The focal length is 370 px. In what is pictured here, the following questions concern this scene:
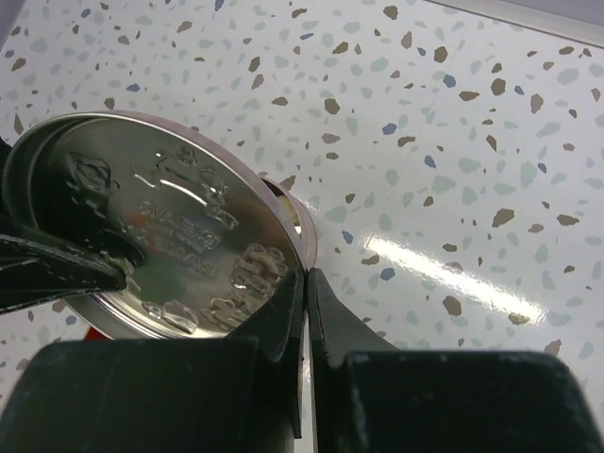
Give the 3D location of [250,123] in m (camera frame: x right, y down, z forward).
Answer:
(-0.070, -0.129, 0.439)

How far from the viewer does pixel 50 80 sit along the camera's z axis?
509 mm

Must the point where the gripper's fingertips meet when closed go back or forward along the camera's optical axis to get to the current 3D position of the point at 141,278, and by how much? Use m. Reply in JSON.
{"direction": "forward", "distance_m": 0.026}

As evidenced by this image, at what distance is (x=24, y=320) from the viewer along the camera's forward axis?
18.54 inches

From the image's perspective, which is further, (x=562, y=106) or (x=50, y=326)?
(x=50, y=326)

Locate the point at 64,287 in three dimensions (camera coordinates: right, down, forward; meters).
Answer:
(-0.114, 0.026, 0.171)

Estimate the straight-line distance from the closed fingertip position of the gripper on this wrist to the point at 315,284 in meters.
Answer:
0.028

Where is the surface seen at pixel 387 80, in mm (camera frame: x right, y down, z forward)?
(87, -169, 412)

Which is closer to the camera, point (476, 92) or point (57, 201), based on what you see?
point (57, 201)

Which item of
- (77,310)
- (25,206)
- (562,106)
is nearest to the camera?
(25,206)

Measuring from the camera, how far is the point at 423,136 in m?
0.397

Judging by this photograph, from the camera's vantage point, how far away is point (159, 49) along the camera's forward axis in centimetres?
47.8

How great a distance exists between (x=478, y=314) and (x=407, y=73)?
10.54 inches

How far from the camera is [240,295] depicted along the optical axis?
16.3cm

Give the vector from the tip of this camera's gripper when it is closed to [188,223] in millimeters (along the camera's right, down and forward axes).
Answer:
(-50, -22, 7)

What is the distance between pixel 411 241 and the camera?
1.269ft

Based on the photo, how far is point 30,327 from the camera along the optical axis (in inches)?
18.42

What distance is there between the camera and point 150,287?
0.176 meters

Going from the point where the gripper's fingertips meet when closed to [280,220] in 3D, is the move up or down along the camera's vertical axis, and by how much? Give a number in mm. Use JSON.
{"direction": "up", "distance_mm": 22}

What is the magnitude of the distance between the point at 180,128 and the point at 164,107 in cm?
37.0

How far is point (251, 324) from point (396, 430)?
6.3cm

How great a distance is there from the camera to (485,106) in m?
0.387

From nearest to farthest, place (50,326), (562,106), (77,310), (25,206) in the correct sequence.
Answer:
(25,206) < (77,310) < (562,106) < (50,326)

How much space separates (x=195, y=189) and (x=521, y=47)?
1.313 ft

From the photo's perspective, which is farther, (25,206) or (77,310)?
(77,310)

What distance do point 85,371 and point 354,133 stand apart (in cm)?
40.5

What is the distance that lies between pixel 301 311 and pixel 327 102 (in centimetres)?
36.5
